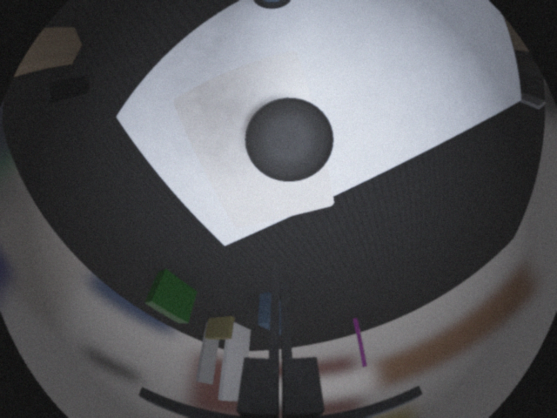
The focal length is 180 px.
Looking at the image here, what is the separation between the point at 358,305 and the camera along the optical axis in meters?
2.294

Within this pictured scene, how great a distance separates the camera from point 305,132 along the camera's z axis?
40.2 centimetres

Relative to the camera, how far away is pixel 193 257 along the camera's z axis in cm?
163.8

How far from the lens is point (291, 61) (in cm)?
30.8

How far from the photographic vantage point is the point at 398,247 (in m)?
1.573

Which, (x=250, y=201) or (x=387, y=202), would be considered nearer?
(x=250, y=201)

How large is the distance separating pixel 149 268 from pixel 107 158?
4.730 ft

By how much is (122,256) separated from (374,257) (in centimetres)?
301.5

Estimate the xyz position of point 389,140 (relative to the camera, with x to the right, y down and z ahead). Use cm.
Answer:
(29.4, -18.1, 40.4)

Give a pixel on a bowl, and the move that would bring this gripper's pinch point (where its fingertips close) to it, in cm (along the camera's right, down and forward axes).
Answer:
[289,139], offset (2.4, -21.4, 26.3)

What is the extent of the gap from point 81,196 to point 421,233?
3706mm

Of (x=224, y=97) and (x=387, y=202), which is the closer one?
(x=224, y=97)

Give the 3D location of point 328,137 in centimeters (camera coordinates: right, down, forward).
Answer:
(11.0, -15.9, 37.6)

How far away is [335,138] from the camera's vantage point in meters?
0.411

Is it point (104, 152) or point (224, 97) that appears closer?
point (224, 97)

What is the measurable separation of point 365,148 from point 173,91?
50.3 centimetres

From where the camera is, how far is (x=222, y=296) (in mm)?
2081

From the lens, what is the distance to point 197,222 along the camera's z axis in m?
1.380
